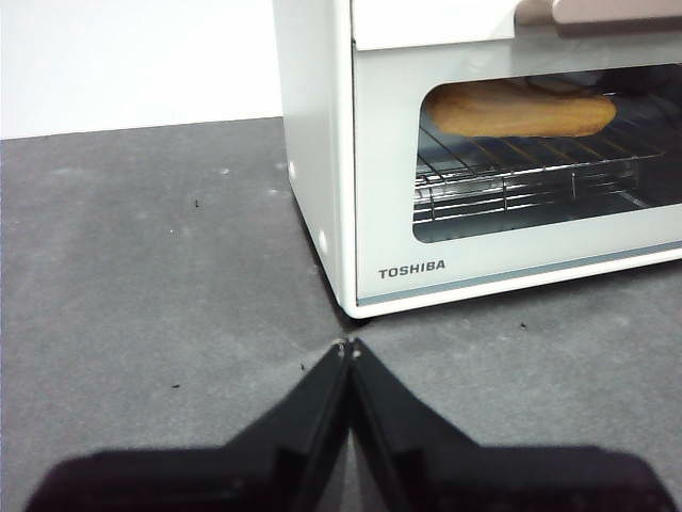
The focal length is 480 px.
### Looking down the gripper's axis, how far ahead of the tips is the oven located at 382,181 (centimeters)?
Around 13.5 cm

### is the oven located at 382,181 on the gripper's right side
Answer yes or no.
Yes

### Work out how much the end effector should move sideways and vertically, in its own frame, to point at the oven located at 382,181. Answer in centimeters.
Right: 1.6 cm; up: 2.1 cm

